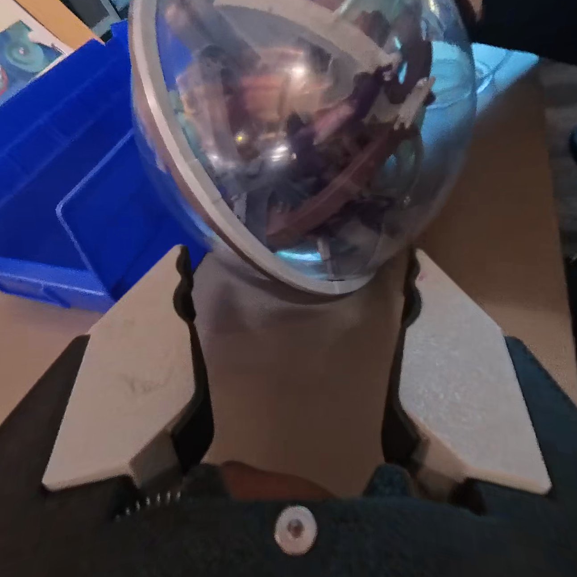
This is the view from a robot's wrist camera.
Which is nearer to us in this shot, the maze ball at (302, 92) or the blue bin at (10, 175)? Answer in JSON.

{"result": "maze ball"}

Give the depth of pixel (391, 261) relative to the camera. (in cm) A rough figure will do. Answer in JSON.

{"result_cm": 22}

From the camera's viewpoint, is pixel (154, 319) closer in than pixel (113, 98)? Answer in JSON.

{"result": true}

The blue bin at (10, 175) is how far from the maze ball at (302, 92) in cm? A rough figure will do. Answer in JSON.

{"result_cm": 33}

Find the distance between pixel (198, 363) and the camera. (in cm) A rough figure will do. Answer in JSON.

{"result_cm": 8}

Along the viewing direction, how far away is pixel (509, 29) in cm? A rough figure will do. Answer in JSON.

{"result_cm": 25}

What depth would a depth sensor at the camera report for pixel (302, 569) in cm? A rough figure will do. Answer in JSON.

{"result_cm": 5}

